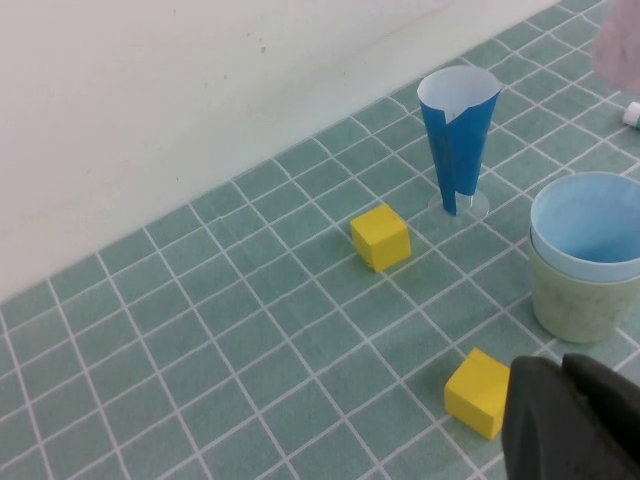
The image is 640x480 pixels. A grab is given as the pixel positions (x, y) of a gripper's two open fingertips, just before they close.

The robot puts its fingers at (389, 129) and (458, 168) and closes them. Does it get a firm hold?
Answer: No

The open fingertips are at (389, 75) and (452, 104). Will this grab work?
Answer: No

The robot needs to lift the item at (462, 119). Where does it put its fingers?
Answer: [[405, 121], [514, 113]]

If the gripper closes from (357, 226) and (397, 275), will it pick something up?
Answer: Yes

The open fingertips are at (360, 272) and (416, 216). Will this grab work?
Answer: No

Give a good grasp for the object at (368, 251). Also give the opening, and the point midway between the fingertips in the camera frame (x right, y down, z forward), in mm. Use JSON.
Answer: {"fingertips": [[349, 238], [400, 267]], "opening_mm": 59, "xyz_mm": [45, 5, 534]}

